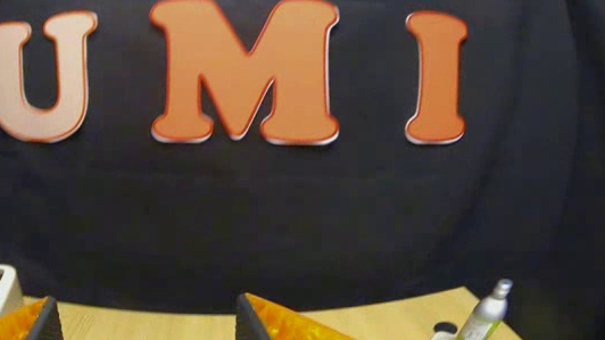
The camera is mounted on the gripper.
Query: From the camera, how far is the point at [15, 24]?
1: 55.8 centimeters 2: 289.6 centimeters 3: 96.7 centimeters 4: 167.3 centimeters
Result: 1
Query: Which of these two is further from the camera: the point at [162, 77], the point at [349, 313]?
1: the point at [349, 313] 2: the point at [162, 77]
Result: 1
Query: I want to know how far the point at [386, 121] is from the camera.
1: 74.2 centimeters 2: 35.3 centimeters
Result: 1
